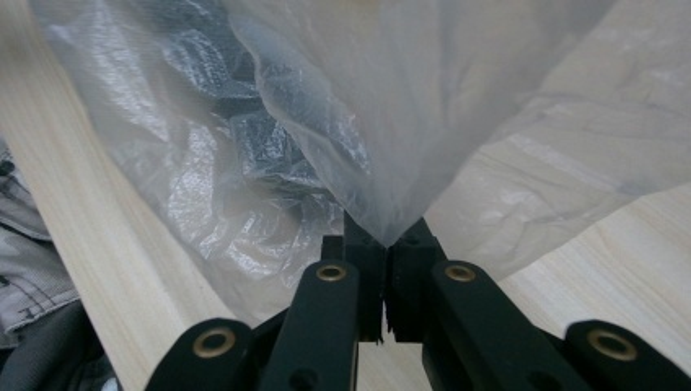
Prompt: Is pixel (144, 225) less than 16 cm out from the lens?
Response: no

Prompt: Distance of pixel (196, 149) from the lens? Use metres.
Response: Looks like 0.181 m.

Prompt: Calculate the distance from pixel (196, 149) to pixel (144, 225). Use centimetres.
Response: Around 7.3 cm, point to point.

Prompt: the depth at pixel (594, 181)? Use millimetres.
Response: Close to 182 mm.

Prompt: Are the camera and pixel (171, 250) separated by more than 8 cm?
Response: yes

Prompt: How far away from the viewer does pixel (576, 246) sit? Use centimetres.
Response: Maybe 18.9 cm.

